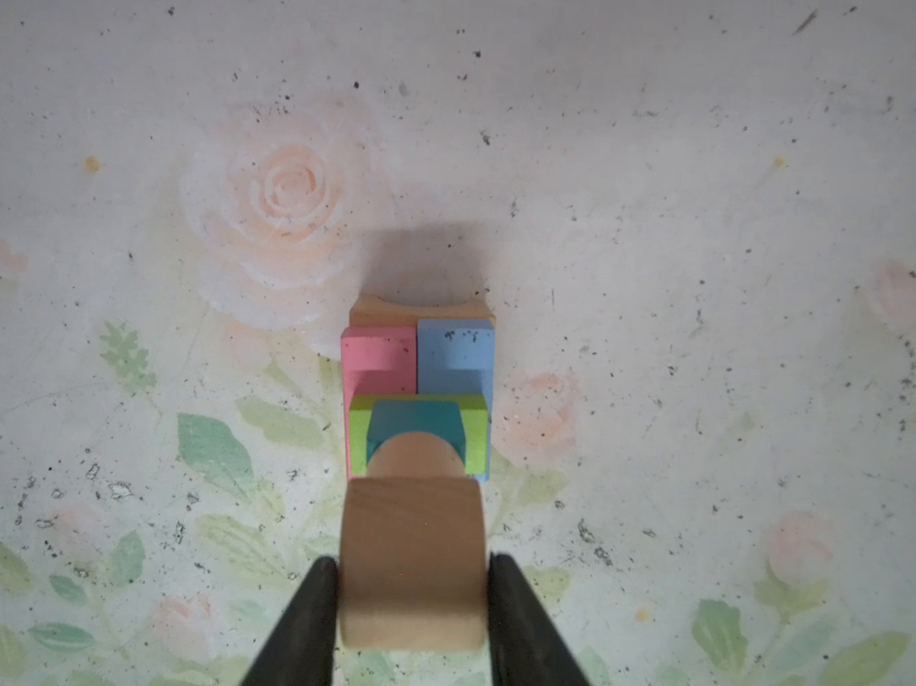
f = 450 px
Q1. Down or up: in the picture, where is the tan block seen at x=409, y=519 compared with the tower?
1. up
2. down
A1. 2

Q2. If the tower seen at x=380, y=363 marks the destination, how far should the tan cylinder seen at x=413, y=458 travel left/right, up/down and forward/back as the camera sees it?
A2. Left: 12 mm, up: 18 mm, forward: 56 mm

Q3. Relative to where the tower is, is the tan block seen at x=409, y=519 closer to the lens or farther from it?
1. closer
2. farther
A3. 1

